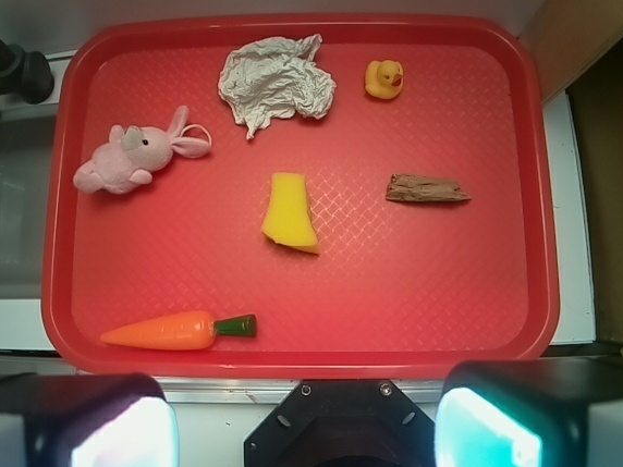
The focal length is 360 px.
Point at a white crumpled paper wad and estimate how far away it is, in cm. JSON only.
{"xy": [277, 78], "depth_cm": 28.6}
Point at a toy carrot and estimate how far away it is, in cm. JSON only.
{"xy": [176, 330], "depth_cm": 27.4}
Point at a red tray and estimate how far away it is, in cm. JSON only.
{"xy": [400, 316], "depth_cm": 28.9}
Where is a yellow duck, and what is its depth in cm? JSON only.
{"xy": [383, 78], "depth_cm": 29.3}
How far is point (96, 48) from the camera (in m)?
0.309
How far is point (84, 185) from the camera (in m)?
0.275
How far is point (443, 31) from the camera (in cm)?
30.5
